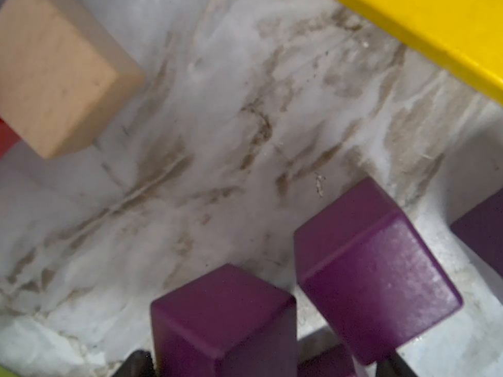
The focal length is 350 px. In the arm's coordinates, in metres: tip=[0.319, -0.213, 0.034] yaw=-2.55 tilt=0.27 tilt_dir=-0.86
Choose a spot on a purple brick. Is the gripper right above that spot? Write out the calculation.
Purple brick: at (225, 320)
Where the gripper would land: (267, 366)
Error right in the image ≈ -0.010 m
Error up in the image ≈ 0.019 m
Image right, in the arm's axes = (cos(yaw), sin(yaw)) = (cos(-2.55), sin(-2.55)) = (-0.830, -0.558)
Image up, in the arm's axes = (-sin(yaw), cos(yaw)) = (0.558, -0.830)
Move = error right · image right + error up · image up = -0.010 · (-0.830, -0.558) + 0.019 · (0.558, -0.830) = (0.019, -0.010) m
Target = tip + move = (0.319, -0.213) + (0.019, -0.010) = (0.338, -0.223) m
Distance to move = √(0.019² + (-0.010)²) = 0.021 m
Lined up (within 0.02 m)? 0.021 ≥ 0.02, so no
